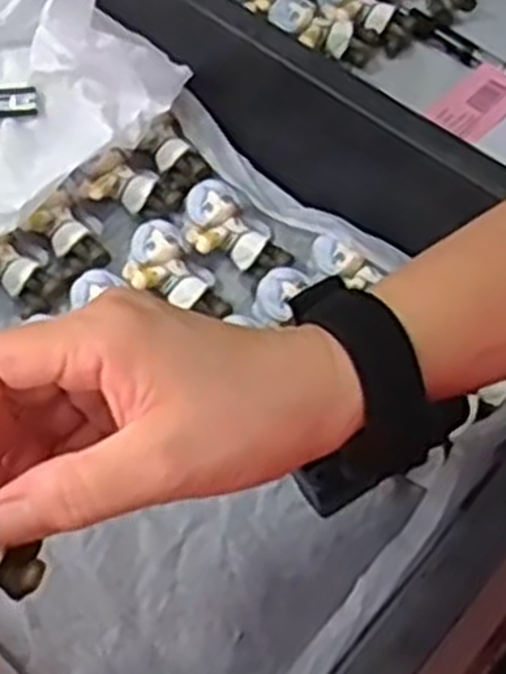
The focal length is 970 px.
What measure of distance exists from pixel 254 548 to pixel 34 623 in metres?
0.10

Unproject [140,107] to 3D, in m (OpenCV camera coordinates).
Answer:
(-0.056, -0.114, 0.473)

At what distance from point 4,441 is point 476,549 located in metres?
0.16

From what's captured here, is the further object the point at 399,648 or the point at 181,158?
the point at 181,158

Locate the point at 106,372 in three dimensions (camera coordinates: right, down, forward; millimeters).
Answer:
(-44, 10, 289)

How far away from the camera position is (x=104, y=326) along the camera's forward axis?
0.945 feet

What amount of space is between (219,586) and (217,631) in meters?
0.02

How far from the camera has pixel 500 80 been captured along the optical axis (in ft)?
1.73

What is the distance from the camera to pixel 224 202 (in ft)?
1.55

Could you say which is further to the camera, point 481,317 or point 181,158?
point 181,158

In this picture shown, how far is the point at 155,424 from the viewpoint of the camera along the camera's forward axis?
0.937 feet

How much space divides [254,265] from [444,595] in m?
0.20

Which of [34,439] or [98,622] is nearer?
[34,439]

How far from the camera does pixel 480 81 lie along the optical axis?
0.53m

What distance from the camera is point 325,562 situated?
0.42m

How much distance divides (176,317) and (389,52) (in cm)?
30.8

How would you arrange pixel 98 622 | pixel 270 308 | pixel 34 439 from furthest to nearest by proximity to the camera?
1. pixel 270 308
2. pixel 98 622
3. pixel 34 439

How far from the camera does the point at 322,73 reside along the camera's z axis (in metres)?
0.43

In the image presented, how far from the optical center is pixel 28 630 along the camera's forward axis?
395 millimetres

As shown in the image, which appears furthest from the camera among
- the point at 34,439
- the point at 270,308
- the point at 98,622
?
the point at 270,308

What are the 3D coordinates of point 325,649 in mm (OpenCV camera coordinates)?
(24, 107, 351)

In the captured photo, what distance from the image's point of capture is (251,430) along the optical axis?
0.955 feet

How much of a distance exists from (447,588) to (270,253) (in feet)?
0.64
